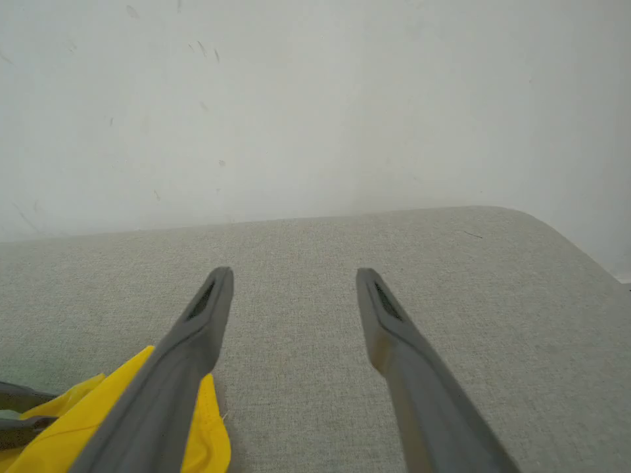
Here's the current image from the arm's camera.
Of the point at <288, 191> and the point at <268, 385>, the camera is closer to the point at <268, 385>.
The estimated distance from the point at <377, 240> to the point at <83, 414> is 31.1 centimeters.
Along the optical axis, the point at <616, 83> lies beyond the point at <377, 240> by 9.8 centimeters.
